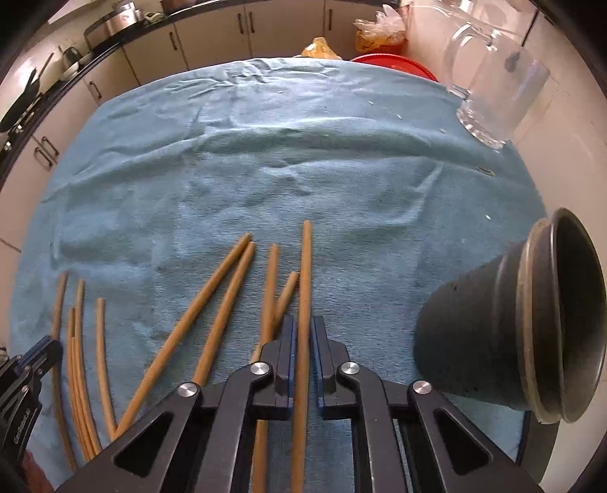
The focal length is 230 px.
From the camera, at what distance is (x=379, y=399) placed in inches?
2.23

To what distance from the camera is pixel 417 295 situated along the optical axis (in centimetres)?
13.1

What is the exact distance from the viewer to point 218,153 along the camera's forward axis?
167 mm

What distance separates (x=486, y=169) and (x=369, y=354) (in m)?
0.220

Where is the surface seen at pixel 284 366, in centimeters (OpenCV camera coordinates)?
(-0.5, 3.7, 7.6)

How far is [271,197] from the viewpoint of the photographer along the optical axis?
0.152 meters

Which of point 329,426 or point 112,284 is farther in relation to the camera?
point 112,284

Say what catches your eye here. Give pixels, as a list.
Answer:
- glass mug [493, 83]
- dark cup [493, 334]

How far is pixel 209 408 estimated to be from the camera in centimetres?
5.7

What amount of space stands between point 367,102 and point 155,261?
0.245m

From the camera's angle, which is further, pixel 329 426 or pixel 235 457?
pixel 329 426

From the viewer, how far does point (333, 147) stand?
0.548ft

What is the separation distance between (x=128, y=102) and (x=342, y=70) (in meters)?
0.322

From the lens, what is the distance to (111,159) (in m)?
0.176

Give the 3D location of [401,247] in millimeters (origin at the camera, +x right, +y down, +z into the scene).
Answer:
(67, -10, 141)

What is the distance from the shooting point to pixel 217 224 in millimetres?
146

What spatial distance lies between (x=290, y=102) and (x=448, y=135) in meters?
0.169
